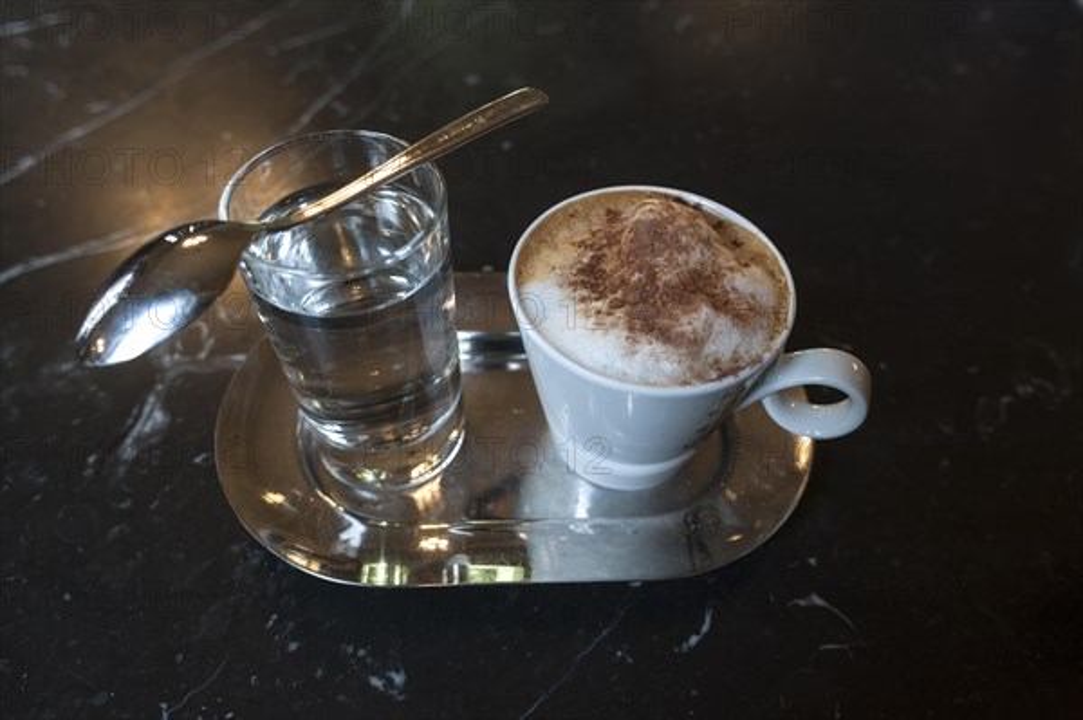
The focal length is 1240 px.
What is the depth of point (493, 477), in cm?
38.3
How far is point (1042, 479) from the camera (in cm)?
38.4
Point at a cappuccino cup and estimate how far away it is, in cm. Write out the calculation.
Position in the image: (663, 331)
Edges: (511, 262), (861, 421)
Size in the image = sqrt((861 - 511)^2 + (421 - 262)^2) = 384 px
Actual size ≈ 10.5 cm
Depth = focal length * actual size / size in the image = 1240 * 10.5 / 384 = 33.9 cm
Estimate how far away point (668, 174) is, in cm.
49.2
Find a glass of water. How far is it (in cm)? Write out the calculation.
Position in the image: (356, 311)
Edges: (316, 134), (399, 488)
Size in the image = sqrt((399 - 316)^2 + (488 - 134)^2) = 364 px
Actual size ≈ 10.8 cm
Depth = focal length * actual size / size in the image = 1240 * 10.8 / 364 = 36.8 cm
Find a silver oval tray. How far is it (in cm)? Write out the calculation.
Position in the image: (502, 484)
Edges: (221, 468), (795, 506)
Size in the image = sqrt((795 - 221)^2 + (506 - 468)^2) = 575 px
Actual size ≈ 17.3 cm
Depth = focal length * actual size / size in the image = 1240 * 17.3 / 575 = 37.3 cm
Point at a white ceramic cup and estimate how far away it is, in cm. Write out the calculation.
Position in the image: (677, 414)
Edges: (536, 385), (869, 388)
Size in the image = sqrt((869 - 536)^2 + (388 - 385)^2) = 333 px
Actual size ≈ 9.1 cm
Depth = focal length * actual size / size in the image = 1240 * 9.1 / 333 = 33.9 cm
